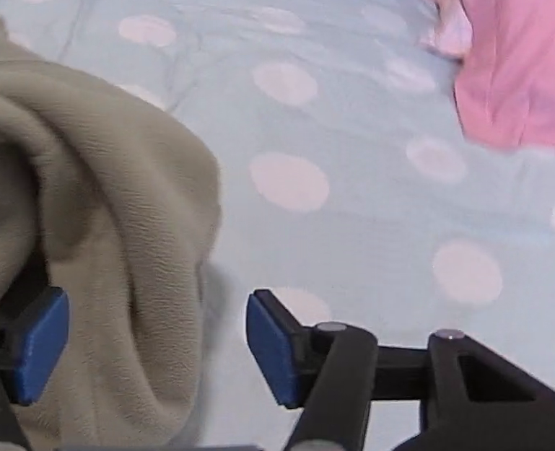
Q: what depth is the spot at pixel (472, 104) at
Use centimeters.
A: Approximately 61.3 cm.
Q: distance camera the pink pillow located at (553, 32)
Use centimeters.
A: Approximately 59.0 cm.
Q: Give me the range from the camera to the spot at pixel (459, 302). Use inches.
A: Approximately 16.9 in.
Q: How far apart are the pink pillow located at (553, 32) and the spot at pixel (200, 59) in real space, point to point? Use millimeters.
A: Approximately 447 mm.
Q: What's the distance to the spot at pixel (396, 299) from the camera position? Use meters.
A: Approximately 0.418 m.
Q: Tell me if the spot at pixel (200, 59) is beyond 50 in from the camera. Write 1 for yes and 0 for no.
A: 0
